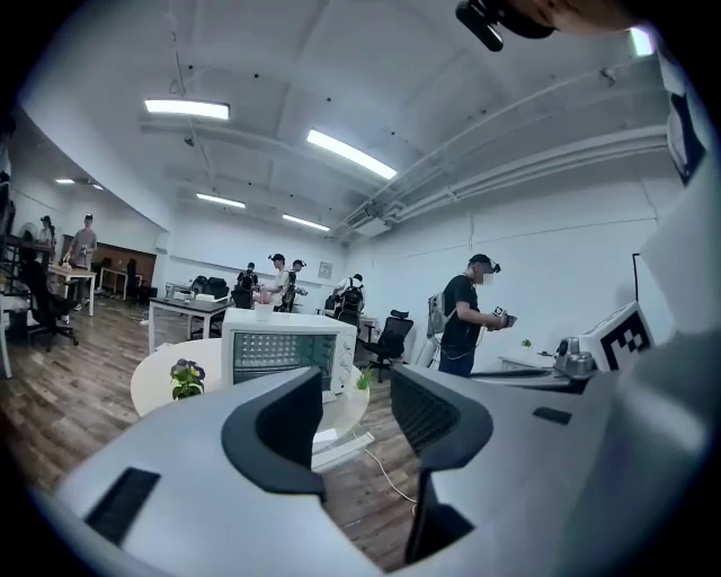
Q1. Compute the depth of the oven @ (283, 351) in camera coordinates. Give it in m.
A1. 0.67 m

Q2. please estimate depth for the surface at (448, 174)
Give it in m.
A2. 2.52 m

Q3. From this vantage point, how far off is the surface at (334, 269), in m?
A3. 5.79 m

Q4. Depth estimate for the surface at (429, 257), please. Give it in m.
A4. 2.98 m

